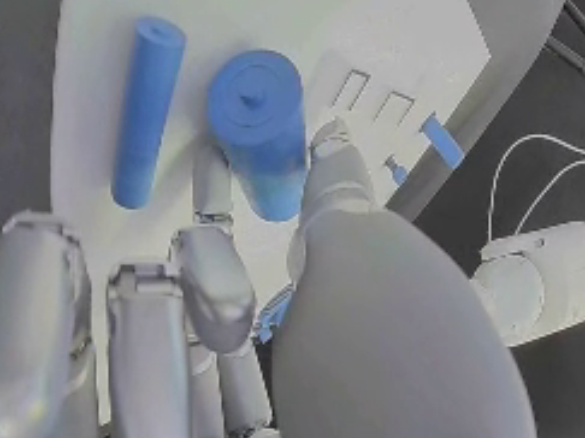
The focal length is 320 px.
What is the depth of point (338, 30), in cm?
13.1
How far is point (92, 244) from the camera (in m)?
0.124
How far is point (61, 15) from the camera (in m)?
0.063
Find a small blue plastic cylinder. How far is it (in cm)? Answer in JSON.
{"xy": [157, 51], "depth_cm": 7.2}
